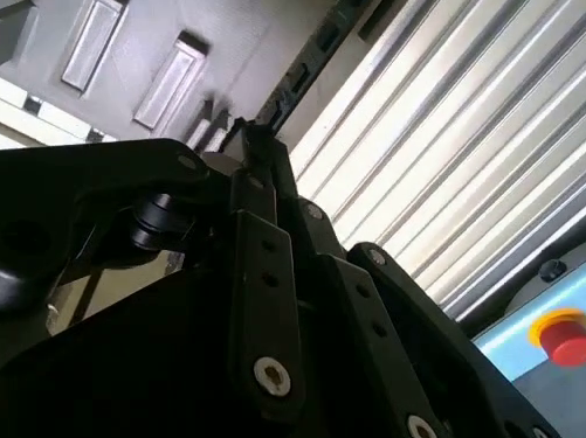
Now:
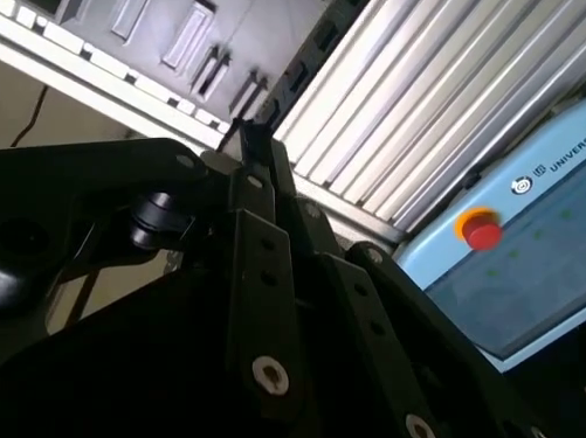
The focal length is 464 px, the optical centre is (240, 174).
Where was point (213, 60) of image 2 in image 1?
[206, 120]
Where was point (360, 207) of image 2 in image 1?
hidden
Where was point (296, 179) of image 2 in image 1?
hidden
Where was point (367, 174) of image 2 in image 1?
[410, 256]
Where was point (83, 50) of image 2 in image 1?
[29, 101]
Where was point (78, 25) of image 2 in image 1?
[17, 71]
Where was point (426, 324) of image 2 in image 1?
on the gripper
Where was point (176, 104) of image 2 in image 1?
hidden
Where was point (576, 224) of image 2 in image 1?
out of view
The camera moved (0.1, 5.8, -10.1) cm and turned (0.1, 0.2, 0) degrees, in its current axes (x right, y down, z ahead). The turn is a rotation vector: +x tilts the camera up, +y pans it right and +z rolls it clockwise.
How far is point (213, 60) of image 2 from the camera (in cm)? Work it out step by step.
In image 1: (206, 120)
Lens distortion: small
With the camera's turn undone = (206, 120) rotated by (-0.1, -0.2, 0) degrees = (204, 121)
Disparity in y = 121 − 60 = 61 px
Pixels from centre = 121 − 174 = -53 px
Depth = (focal length × move down − pixels from centre × move ahead) / disparity = (464 × 5.8 − (-53) × (-10.1)) / 61 = (2691.2 − 535.3) / 61 = 2155.9 / 61 = 35.3 cm
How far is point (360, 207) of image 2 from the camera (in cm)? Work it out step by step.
In image 1: hidden, so can't triangulate
Estimated depth ≈ 44.5 cm
